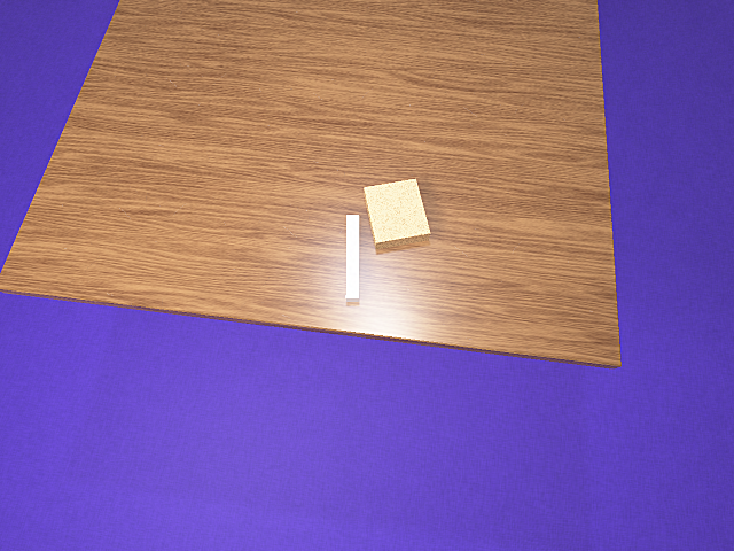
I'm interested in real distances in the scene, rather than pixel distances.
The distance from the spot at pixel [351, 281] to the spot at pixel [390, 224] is 12.3 cm.
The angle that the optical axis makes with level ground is 69°.
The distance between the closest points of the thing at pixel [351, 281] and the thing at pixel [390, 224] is 1.8 cm.
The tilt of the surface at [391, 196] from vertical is 90°.
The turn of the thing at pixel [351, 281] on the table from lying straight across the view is 90°.
